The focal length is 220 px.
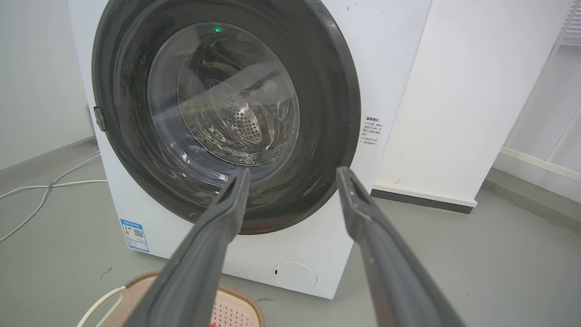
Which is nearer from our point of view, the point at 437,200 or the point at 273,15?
the point at 273,15

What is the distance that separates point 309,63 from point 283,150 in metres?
0.168

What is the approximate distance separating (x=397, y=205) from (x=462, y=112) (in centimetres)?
48.3

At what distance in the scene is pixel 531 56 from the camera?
2.491ft

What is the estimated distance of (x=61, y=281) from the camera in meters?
0.579

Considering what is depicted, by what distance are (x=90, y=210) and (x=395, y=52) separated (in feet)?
3.636

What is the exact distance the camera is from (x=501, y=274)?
74.8 centimetres

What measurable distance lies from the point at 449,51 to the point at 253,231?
92.1 centimetres

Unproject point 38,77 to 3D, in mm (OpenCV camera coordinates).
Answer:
(-1086, -354, 912)

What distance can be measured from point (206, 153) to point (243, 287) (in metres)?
0.392

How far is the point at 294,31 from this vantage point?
1.020ft

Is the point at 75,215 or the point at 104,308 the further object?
the point at 75,215

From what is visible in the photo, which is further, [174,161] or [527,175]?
[527,175]

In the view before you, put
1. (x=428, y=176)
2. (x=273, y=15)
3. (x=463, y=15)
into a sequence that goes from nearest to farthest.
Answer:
(x=273, y=15), (x=463, y=15), (x=428, y=176)

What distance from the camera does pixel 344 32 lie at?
329 millimetres

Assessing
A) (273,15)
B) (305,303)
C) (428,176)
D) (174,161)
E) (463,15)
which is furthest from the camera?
(428,176)

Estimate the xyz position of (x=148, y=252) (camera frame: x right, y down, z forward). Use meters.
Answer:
(-0.420, 0.275, 0.657)

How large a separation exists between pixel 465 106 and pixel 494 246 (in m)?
0.575

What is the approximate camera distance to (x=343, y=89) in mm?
320

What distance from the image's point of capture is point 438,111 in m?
0.903

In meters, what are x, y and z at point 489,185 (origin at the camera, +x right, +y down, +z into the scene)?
(1.180, 0.151, 1.296)

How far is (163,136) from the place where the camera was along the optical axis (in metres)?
0.470

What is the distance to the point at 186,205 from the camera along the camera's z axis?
0.493 meters
